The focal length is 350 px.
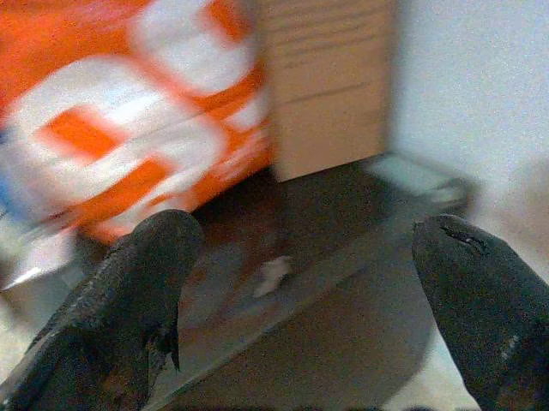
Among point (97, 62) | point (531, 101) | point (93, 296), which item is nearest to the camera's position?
point (93, 296)

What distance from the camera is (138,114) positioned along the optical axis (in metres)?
0.38

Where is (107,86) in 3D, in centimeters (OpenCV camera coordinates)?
(-17.5, -12.4, 36.0)

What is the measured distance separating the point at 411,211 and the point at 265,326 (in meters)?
0.24

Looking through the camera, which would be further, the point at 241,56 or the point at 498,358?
the point at 241,56

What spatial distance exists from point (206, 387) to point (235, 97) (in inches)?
12.88

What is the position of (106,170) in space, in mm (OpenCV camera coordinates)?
(-191, -40, 392)

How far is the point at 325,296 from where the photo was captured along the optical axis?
0.36 meters

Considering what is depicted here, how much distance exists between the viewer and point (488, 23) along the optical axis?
41.1cm

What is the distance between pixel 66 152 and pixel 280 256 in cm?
26.1

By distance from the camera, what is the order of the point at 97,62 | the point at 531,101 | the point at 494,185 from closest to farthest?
the point at 97,62 → the point at 531,101 → the point at 494,185

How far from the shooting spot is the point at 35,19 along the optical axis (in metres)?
0.32

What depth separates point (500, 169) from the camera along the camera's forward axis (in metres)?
0.47

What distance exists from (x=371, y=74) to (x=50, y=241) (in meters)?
0.50

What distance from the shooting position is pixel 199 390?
1.016 ft

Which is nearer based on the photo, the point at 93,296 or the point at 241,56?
the point at 93,296

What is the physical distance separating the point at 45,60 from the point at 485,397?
0.41 meters

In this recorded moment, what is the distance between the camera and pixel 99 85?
1.168 feet

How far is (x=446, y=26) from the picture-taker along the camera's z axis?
1.474 feet

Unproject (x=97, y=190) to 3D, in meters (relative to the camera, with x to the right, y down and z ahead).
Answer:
(-0.206, -0.018, 0.401)

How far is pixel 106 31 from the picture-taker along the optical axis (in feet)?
1.10

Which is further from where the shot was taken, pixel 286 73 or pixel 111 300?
pixel 286 73

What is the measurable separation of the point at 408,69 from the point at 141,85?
0.38 meters
